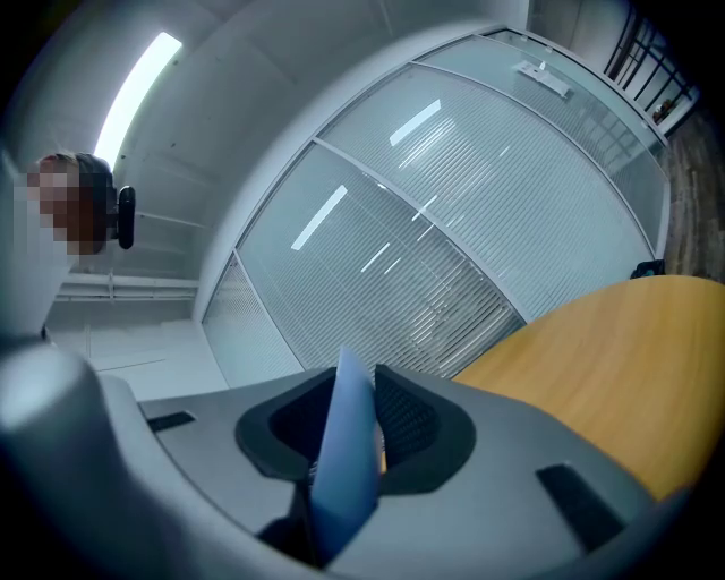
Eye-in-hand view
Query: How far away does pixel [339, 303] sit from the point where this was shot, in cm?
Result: 90.3 cm
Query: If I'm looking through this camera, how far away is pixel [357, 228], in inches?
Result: 34.6 in
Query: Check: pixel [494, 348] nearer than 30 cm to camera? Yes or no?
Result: no
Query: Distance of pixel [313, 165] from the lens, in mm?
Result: 1003 mm
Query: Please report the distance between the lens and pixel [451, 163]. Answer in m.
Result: 0.698 m
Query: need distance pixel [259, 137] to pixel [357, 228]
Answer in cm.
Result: 159.7 cm
